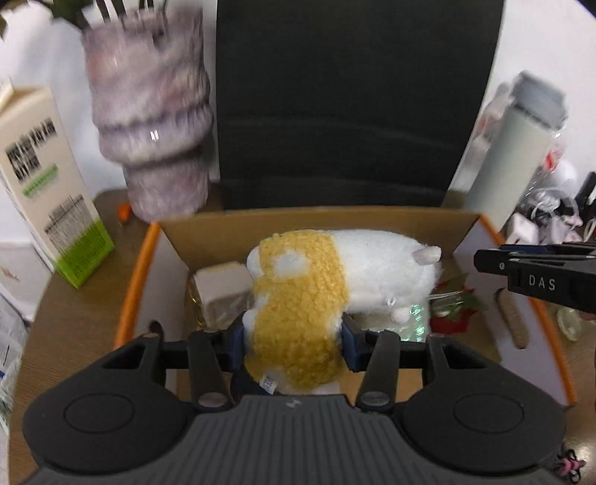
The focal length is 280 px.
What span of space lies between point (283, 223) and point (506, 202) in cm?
26.0

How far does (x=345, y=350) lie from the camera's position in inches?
4.55

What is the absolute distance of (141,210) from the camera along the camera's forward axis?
0.29 meters

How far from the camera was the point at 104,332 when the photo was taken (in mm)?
209

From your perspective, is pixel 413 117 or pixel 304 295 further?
pixel 413 117

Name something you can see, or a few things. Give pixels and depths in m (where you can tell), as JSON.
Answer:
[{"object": "black paper bag", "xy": [354, 105], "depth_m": 0.221}, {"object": "open cardboard box", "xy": [260, 224], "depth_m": 0.231}, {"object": "milk carton", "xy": [44, 187]}, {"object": "pale block", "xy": [221, 287], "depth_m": 0.200}, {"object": "textured vase", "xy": [152, 123], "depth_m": 0.207}]

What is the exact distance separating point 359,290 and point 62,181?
0.866 feet

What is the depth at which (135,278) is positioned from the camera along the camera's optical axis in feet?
0.56

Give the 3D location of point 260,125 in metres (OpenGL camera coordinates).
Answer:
(-0.031, 0.112, -0.231)

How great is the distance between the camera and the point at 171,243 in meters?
0.23

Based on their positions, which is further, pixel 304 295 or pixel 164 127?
pixel 164 127

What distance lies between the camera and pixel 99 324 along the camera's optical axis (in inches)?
8.41

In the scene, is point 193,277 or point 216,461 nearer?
point 216,461

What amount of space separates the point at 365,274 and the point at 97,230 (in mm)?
270

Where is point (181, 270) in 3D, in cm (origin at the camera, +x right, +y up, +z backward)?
(-10.5, -1.9, -24.3)

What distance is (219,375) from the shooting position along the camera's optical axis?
2.81 inches

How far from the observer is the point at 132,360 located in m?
0.08

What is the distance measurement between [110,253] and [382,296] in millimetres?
291
